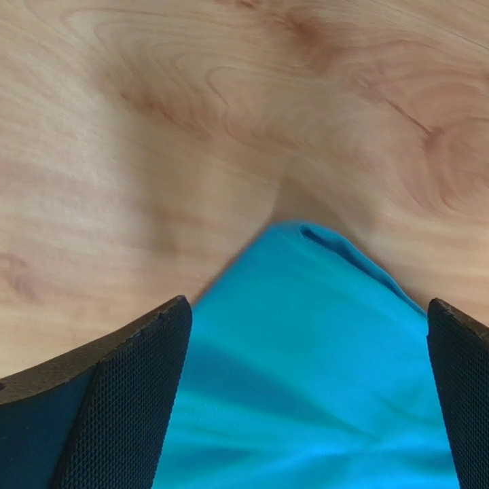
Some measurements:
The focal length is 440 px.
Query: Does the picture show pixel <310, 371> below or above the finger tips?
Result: Below.
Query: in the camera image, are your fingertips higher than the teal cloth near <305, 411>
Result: Yes.
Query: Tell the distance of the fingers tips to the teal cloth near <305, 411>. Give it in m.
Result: Around 0.084 m.
